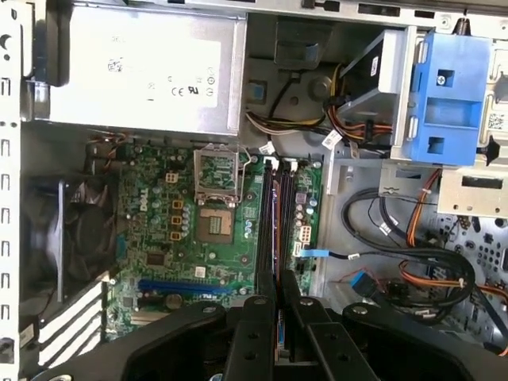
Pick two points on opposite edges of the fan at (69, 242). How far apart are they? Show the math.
Real size ≈ 8.9 cm
Endpoints: (69, 178), (69, 295)
Apparent size = 295 − 178 = 117 px
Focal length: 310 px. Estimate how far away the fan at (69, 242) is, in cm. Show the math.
Distance = focal length × real size / apparent size = 310 × 8.9 / 117 = 23.6 cm
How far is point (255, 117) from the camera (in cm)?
34.1
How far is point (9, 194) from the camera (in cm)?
20.1
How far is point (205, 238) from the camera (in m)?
0.367
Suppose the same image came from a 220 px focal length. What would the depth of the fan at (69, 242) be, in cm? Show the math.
Distance = focal length × real size / apparent size = 220 × 8.9 / 117 = 16.7 cm
